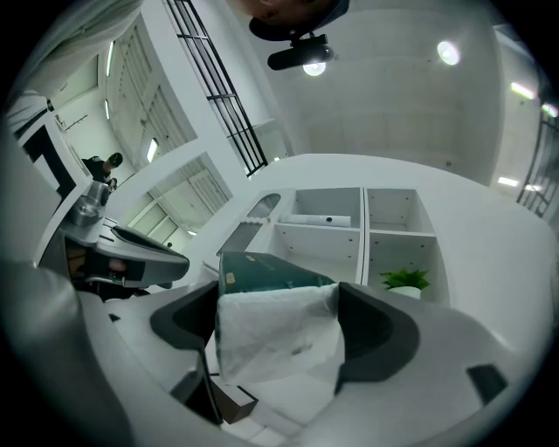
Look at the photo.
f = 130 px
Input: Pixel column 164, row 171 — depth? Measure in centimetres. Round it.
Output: It's about 116 centimetres away.
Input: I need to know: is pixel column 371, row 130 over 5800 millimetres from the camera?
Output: No.
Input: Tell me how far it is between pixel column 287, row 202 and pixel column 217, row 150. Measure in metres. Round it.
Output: That's roughly 1.63 metres.
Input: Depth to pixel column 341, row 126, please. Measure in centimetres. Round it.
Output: 286 centimetres, roughly.
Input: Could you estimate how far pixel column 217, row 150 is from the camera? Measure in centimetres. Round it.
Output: Its depth is about 168 centimetres.
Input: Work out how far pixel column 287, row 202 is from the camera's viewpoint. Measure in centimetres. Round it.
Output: It's roughly 75 centimetres from the lens.
